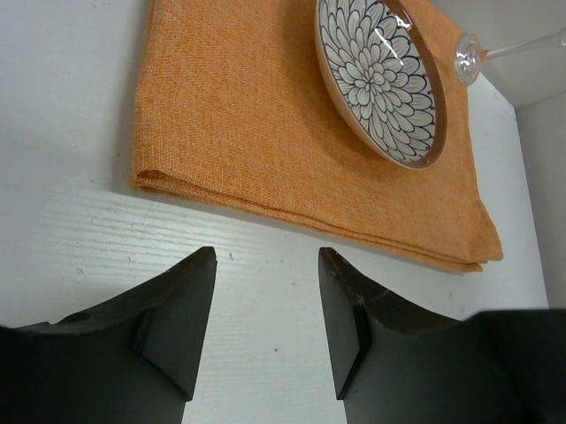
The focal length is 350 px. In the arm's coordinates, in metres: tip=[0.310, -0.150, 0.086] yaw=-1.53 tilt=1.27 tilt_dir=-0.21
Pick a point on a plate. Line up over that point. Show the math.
Plate: at (380, 74)
Going straight down, the gripper lands at: (193, 275)
Offset right in the picture: about 0.190 m
Offset up in the picture: about 0.228 m
Picture right, in the arm's axes = (cos(yaw), sin(yaw)) = (cos(-1.53), sin(-1.53)) = (0.041, -0.999)
Picture up, in the arm's axes = (-sin(yaw), cos(yaw)) = (0.999, 0.041)
Move = offset right * picture right + offset up * picture up = 0.190 * (0.041, -0.999) + 0.228 * (0.999, 0.041) = (0.236, -0.180) m
New position = tip + move = (0.310, -0.150) + (0.236, -0.180) = (0.546, -0.330) m
Distance to move = sqrt(0.236^2 + (-0.180)^2) = 0.297 m
Lined up already (within 0.02 m)? 0.297 >= 0.02, so no
